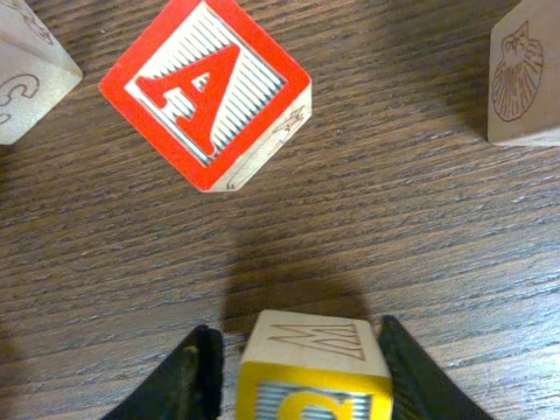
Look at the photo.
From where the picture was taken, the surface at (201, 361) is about 86 millimeters away.
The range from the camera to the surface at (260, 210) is 106 millimeters.
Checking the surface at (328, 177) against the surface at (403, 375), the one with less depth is the surface at (403, 375).
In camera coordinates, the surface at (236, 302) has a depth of 107 millimeters.
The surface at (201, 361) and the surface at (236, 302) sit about 23 millimeters from each other.
